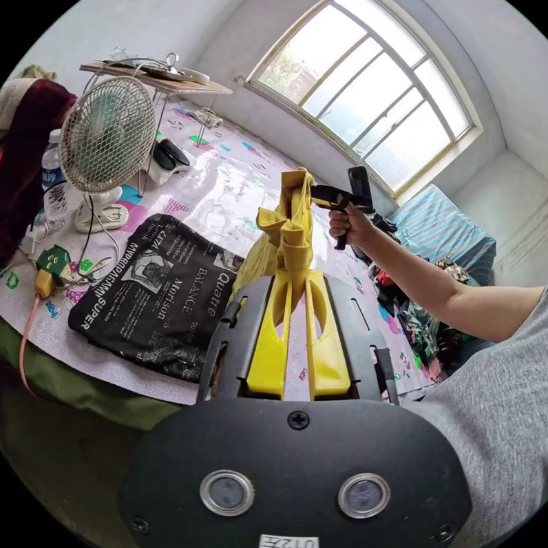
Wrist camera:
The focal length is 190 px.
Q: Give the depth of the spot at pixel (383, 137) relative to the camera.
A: 5.4 feet
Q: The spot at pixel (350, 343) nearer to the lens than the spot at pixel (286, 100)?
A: yes
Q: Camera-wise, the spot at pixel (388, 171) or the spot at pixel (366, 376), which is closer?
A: the spot at pixel (366, 376)
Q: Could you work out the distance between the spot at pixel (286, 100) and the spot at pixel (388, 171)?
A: 5.0 feet
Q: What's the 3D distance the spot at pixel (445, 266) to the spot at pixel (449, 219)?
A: 1.9 feet
